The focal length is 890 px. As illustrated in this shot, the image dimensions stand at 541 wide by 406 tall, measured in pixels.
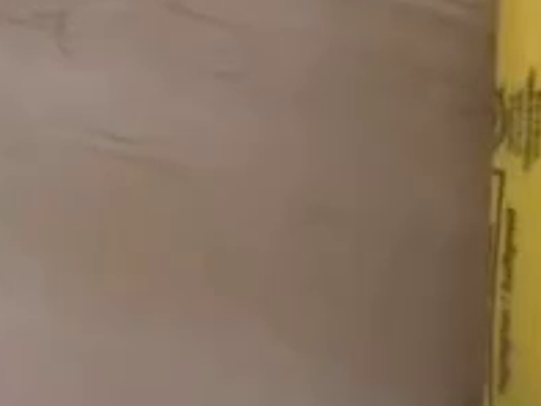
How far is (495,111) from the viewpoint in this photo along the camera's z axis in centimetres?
9.0

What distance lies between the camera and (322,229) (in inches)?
3.89

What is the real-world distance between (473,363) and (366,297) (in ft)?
0.048

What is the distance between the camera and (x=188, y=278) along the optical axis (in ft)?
0.337

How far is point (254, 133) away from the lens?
9.8 cm

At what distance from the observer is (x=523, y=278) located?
0.291 ft

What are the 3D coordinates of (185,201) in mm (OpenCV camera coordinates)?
(-9, 0, 101)

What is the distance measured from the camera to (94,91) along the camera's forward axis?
10.0 centimetres

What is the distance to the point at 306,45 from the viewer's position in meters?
0.095

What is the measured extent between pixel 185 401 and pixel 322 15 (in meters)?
0.047

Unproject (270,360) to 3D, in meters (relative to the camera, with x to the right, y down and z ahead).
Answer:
(0.000, 0.018, 0.103)

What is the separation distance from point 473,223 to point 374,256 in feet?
0.038

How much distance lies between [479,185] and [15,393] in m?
0.060

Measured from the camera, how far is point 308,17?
0.094m

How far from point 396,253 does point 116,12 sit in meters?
0.038

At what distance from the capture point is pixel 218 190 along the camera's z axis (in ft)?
0.328

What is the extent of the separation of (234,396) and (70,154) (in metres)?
0.033

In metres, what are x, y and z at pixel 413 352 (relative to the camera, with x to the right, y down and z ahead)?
(0.016, 0.017, 0.100)
